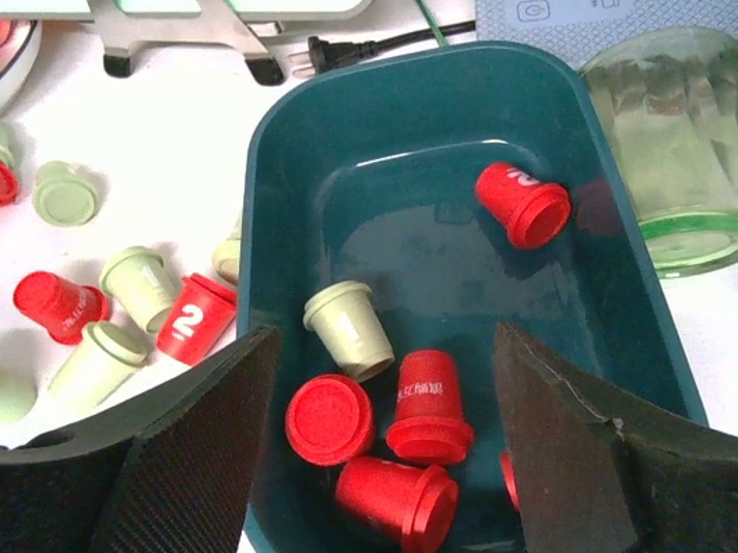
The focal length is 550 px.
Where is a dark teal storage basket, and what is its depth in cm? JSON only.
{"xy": [368, 159], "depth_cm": 32.7}
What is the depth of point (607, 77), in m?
0.25
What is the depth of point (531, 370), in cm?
11.3
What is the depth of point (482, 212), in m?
0.30
